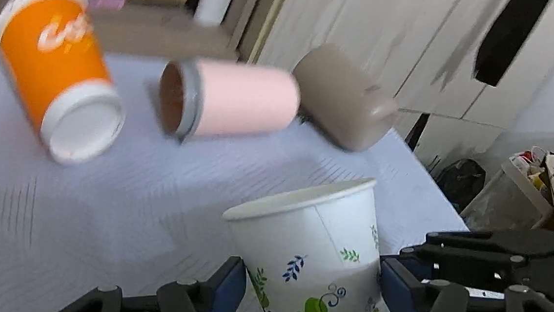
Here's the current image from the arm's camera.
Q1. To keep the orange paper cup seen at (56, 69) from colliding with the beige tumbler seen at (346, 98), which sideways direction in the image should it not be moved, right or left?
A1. right

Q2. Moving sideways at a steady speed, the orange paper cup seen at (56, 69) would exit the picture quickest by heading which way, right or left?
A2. left

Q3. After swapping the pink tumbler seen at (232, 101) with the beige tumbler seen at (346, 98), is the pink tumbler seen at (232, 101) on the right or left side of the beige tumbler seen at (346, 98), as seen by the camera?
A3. right

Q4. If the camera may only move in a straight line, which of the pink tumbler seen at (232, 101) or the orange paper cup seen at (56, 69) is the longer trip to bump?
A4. the pink tumbler

